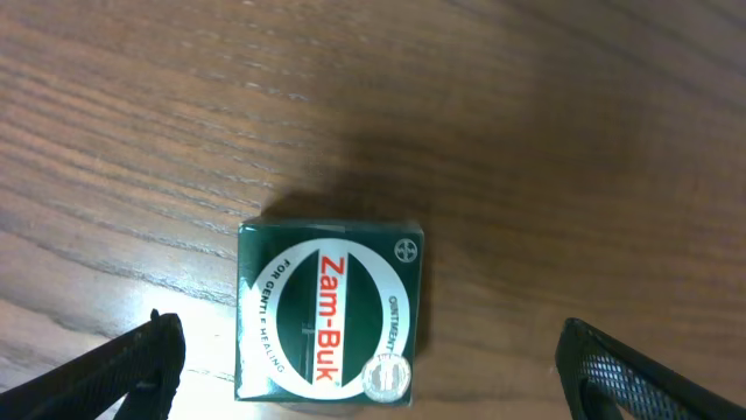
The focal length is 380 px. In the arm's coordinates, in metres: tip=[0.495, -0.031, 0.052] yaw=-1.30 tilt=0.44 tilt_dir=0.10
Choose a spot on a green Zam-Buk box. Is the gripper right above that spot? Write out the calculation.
Green Zam-Buk box: at (330, 272)
Spot straight below the gripper: (362, 314)
Gap right in the image ≈ -0.011 m
Gap up in the image ≈ 0.014 m
Image right, in the arm's axes = (cos(yaw), sin(yaw)) = (cos(-1.30), sin(-1.30)) = (0.267, -0.964)
Image up, in the arm's axes = (-sin(yaw), cos(yaw)) = (0.964, 0.267)
Move = gap right * image right + gap up * image up = -0.011 * (0.267, -0.964) + 0.014 * (0.964, 0.267) = (0.011, 0.014) m
New position = tip + move = (0.495, -0.031) + (0.011, 0.014) = (0.506, -0.017) m
Distance to move = sqrt(0.011^2 + 0.014^2) = 0.018 m
Lined up (within 0.02 m)? 0.018 < 0.02, so yes
